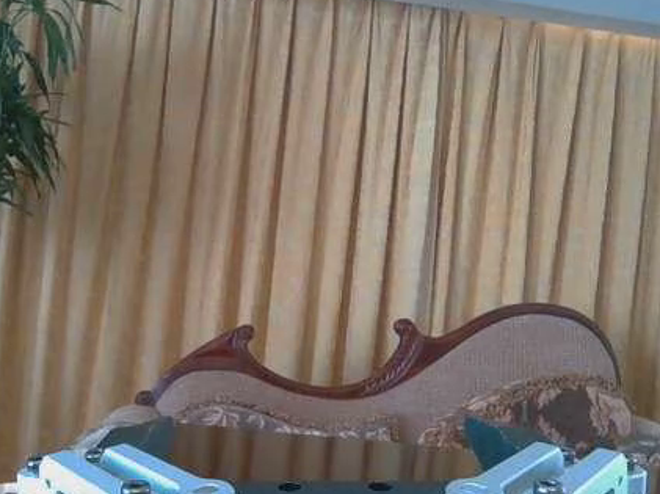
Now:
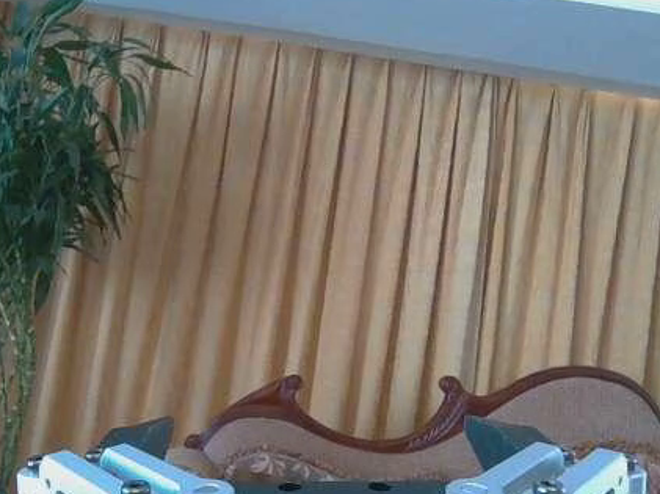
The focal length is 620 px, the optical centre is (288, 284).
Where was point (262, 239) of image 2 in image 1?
[208, 186]
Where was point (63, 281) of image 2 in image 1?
out of view
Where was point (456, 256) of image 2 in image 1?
[409, 197]
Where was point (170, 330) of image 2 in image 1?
[116, 285]
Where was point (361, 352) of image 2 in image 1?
[315, 299]
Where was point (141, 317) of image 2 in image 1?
[85, 273]
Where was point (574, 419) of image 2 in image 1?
[528, 356]
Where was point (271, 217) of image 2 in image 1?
[217, 163]
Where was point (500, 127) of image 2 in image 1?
[450, 63]
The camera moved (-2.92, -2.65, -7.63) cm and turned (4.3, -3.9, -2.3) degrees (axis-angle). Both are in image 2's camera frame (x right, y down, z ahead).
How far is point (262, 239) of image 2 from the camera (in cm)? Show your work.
Same point in image 1: (208, 186)
Lens distortion: small
Without the rotation = (208, 186) rotated by (-4.3, 3.9, 2.3) degrees = (254, 231)
Disparity in x = 254 - 262 = -8 px, too small to triangulate
Depth ≈ 273.2 cm
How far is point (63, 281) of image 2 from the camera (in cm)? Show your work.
Same point in image 1: out of view, so can't triangulate
Depth ≈ 263.7 cm
